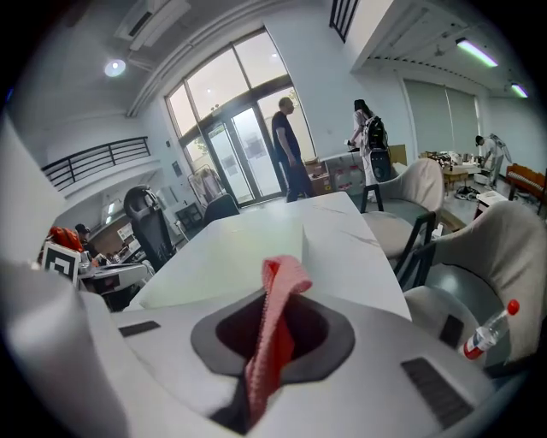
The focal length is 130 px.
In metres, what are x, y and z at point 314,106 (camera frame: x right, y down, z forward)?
(0.761, -2.334, 2.011)

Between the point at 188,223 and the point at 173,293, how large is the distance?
450.7 cm

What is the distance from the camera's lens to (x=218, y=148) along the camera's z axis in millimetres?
3044

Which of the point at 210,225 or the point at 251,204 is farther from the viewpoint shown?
the point at 251,204

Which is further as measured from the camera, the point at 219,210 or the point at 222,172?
the point at 222,172

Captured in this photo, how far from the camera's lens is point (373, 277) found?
0.16m

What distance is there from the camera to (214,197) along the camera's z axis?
323.8 cm

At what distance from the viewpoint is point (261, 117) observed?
2511 millimetres

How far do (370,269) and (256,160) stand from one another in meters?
3.41

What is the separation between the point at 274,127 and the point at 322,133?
4.823 feet

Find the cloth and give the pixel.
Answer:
[275, 325]

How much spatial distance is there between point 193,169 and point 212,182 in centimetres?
108.8

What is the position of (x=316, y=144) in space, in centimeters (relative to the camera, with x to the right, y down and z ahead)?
(85.2, -165.6, 240.0)

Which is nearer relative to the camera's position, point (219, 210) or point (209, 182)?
point (219, 210)

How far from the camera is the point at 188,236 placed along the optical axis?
3361mm

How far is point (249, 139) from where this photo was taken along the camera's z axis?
2.84m

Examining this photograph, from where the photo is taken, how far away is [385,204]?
5.409 feet

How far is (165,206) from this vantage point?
3.63m
